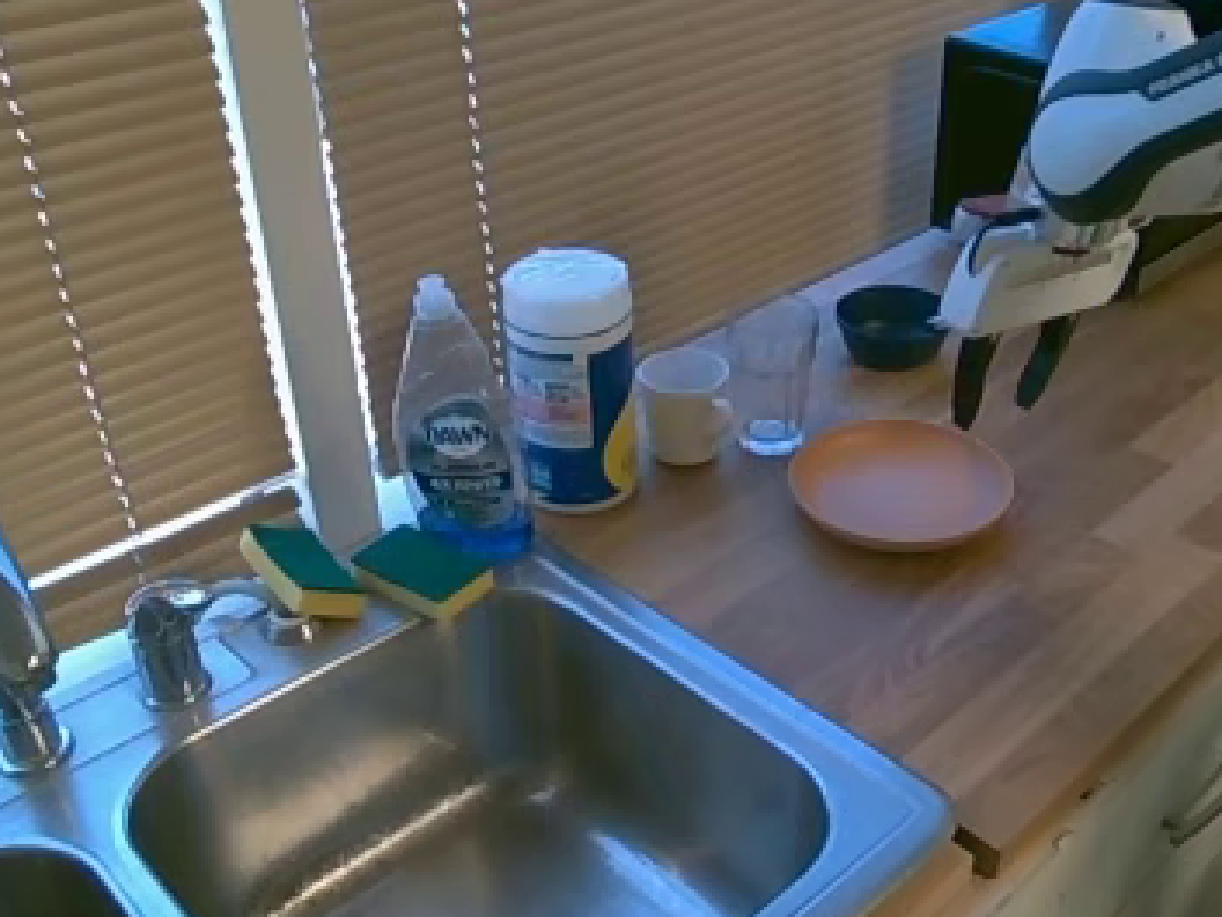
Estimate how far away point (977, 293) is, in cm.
103.6
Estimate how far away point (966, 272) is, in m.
1.039
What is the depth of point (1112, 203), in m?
0.899
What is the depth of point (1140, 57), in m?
0.975
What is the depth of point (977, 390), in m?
1.114
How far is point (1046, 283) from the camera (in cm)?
108.6
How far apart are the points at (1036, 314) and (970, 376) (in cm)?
7.1
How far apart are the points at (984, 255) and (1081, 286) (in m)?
0.135
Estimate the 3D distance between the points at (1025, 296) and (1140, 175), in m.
0.205
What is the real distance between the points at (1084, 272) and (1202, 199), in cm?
17.6
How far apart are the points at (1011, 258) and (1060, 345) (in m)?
0.159
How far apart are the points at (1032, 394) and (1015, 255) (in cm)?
18.7
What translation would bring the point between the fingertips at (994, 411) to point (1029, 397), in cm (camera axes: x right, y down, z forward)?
3.4, -1.2, 1.9
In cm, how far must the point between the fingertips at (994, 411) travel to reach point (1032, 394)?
4.2
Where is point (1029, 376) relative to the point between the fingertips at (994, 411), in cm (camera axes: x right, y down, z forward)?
3.3, -3.0, 1.4
